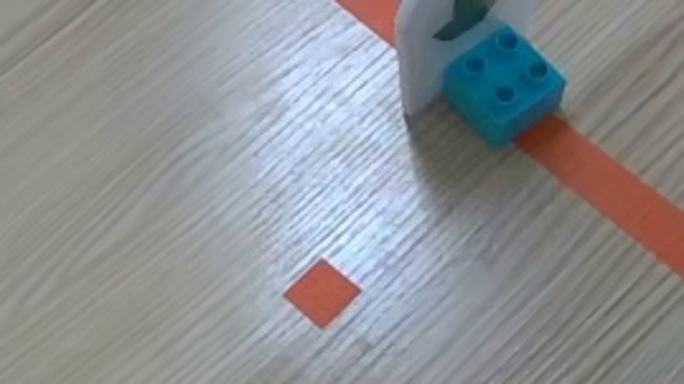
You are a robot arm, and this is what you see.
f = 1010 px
Input: Moving the teal toy brick at <499, 85> away from the photo's centre by pushing: which side is the pusher on, left or right?
Output: left
Input: After turning the image a quarter turn counterclockwise, would the small red square at <326, 291> sit below or above the teal toy brick at <499, 85>?
Output: below
